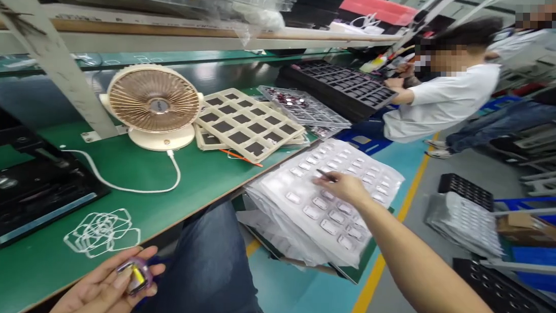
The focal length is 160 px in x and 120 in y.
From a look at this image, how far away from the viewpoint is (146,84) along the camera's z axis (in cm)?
23.7

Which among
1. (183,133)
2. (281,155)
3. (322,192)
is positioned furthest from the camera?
(322,192)

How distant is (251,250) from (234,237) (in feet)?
2.049

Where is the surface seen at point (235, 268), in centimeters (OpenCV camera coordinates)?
(-10.4, 36.7, 38.7)

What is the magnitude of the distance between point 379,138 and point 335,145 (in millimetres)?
1024

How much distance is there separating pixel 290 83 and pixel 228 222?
0.778m

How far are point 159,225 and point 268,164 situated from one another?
0.298 m

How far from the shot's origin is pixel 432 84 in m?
1.097

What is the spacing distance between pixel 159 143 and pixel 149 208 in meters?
0.185

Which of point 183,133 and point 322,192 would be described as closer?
point 183,133

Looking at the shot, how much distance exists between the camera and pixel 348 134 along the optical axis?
163.2cm

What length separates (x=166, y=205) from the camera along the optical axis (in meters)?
0.254

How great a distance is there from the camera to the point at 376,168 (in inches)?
31.66

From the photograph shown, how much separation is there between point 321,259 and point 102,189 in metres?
0.608

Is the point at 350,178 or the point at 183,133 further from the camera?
the point at 350,178

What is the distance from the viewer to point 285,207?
1.561 feet

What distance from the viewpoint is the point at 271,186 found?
49.7cm

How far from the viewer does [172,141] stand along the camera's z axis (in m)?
0.321

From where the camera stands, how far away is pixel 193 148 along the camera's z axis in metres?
0.358

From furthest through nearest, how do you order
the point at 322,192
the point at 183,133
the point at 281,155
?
the point at 322,192 > the point at 281,155 > the point at 183,133

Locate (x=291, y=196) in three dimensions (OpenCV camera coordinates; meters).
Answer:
(0.031, 0.153, 0.507)

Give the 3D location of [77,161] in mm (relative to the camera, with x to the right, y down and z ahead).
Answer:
(-368, 13, 195)

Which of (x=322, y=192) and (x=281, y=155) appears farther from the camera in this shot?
(x=322, y=192)
